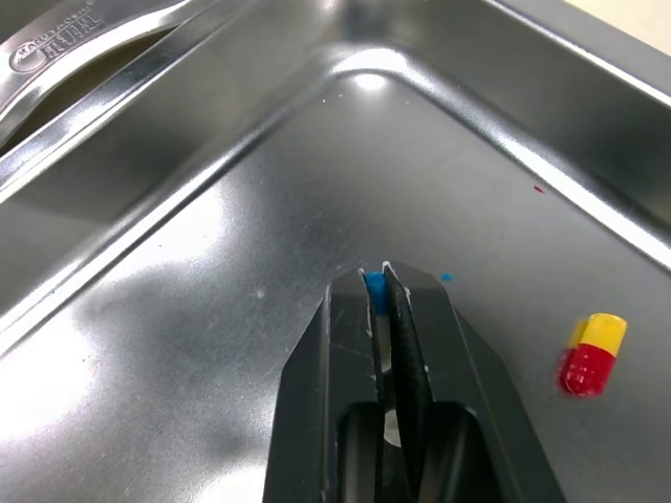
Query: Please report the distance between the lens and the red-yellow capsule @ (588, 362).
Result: Roughly 93 millimetres from the viewpoint.
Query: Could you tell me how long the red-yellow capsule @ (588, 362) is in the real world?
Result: I make the red-yellow capsule @ (588, 362) about 21 millimetres.
